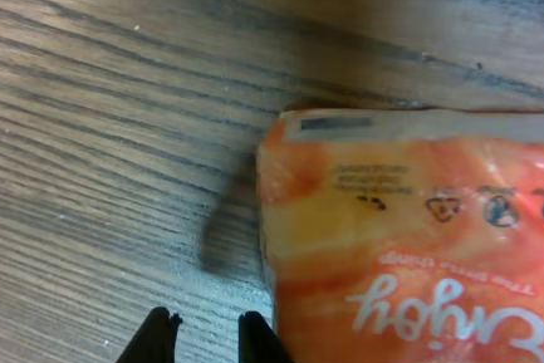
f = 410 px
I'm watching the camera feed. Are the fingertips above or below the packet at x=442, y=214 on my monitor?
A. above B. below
B.
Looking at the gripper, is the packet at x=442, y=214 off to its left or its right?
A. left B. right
B.
